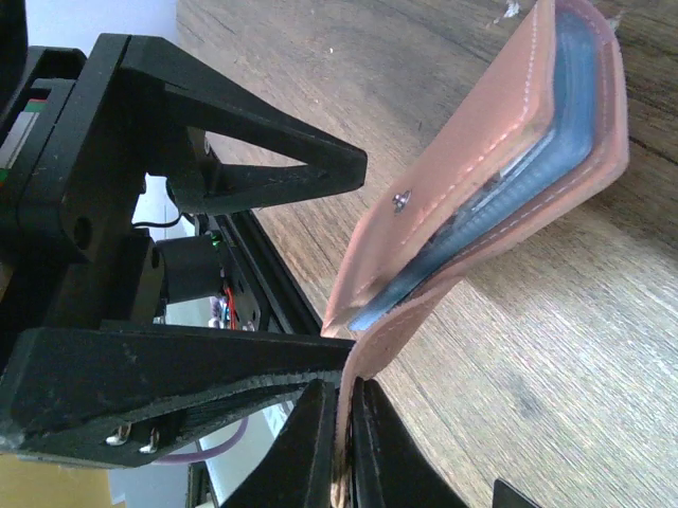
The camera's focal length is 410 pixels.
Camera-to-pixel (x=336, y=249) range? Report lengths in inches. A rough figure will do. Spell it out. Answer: Ten inches.
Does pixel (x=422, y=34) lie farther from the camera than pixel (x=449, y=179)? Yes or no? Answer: Yes.
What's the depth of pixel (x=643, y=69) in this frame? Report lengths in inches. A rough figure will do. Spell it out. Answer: Four inches.
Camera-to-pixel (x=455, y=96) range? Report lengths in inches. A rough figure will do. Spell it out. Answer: Six inches.
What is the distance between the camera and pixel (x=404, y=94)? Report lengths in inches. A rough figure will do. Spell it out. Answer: Seven inches.
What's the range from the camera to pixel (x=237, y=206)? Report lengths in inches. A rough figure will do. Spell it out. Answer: Six inches.
